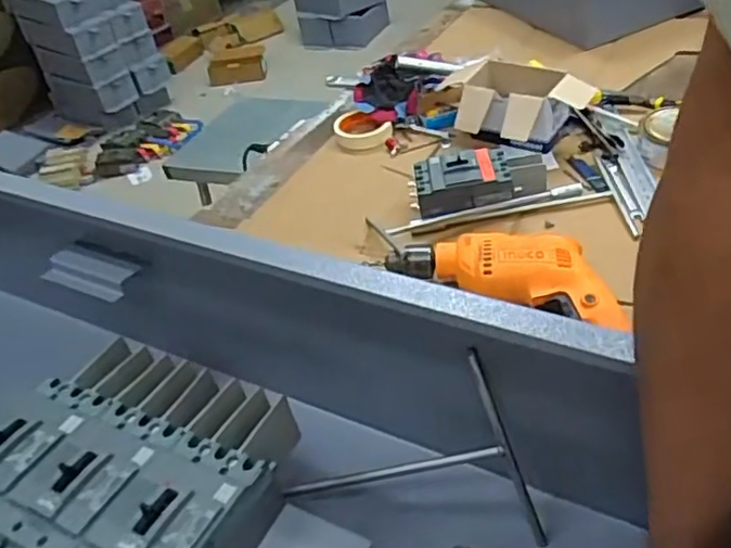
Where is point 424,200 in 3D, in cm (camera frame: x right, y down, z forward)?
(8.2, -10.2, 89.6)

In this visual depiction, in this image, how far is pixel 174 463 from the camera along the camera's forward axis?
50.9cm

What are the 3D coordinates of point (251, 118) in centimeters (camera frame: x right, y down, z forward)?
(-28.8, -40.8, 175.5)

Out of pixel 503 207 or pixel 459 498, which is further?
pixel 503 207

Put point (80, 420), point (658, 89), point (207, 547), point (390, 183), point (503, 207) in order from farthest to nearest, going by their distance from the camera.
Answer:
point (658, 89)
point (390, 183)
point (503, 207)
point (80, 420)
point (207, 547)

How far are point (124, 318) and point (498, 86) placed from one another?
23.39 inches

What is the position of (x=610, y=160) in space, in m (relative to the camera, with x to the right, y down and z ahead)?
(0.357, -0.165, 0.919)

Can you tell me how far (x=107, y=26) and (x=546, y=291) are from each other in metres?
2.42

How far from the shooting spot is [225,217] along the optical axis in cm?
103.0

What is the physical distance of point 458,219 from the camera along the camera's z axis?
0.88m

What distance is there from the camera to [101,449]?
0.52 meters

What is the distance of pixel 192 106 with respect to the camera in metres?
2.79

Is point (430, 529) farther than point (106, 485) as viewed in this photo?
Yes

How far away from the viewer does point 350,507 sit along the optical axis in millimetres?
622

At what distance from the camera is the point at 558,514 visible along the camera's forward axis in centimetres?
58.2

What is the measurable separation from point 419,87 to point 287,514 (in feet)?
2.46

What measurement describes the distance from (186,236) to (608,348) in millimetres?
345

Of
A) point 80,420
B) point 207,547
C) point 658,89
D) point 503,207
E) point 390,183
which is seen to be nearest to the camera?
point 207,547

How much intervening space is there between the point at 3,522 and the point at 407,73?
866 mm

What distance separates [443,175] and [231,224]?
1.096ft

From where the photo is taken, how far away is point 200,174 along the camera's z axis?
66.63 inches

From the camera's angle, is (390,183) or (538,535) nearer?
(538,535)

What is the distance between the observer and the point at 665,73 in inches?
43.43
